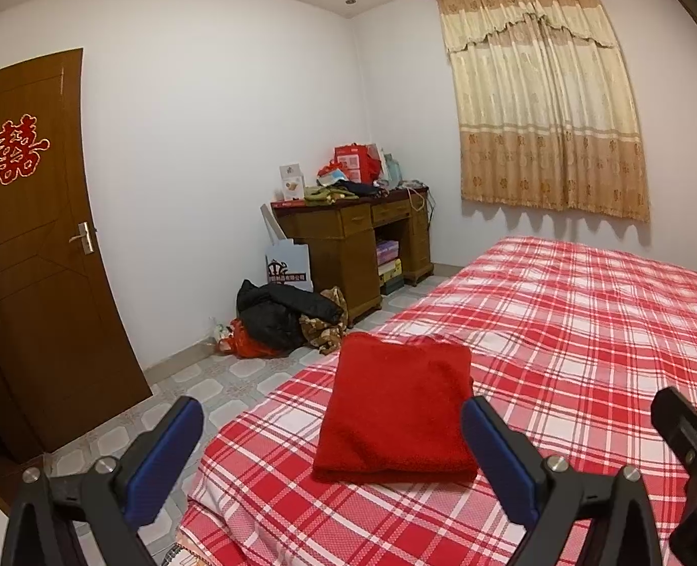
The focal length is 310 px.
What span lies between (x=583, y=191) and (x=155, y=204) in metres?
2.67

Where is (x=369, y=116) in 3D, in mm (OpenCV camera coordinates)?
(208, -1549, 2587)

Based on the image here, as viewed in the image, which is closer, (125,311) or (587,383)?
(587,383)

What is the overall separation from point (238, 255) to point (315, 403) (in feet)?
5.39

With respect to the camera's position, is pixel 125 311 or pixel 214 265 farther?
pixel 214 265

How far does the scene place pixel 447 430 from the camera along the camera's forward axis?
0.937ft

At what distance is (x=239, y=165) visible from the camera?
178.9 cm

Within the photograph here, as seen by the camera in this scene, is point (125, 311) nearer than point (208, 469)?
No

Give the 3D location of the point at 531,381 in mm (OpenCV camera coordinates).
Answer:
(287, 146, 405)

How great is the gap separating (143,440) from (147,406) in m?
1.65

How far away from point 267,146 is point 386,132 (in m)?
1.17

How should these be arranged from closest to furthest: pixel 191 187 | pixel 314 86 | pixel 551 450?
pixel 551 450, pixel 191 187, pixel 314 86

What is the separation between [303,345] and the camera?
172.9cm

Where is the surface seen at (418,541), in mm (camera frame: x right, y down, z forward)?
(68, 231, 203)

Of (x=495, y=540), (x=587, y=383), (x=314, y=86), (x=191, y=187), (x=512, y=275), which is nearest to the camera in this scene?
(x=495, y=540)

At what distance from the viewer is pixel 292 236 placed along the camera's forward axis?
1.99 meters

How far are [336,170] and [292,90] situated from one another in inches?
28.72

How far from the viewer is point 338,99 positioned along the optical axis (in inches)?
90.72

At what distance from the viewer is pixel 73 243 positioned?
3.233 ft

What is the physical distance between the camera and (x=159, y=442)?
0.07m

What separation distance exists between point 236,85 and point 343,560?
88.98 inches

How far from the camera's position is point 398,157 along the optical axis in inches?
100.81

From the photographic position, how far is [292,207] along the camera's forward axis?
186.6 centimetres
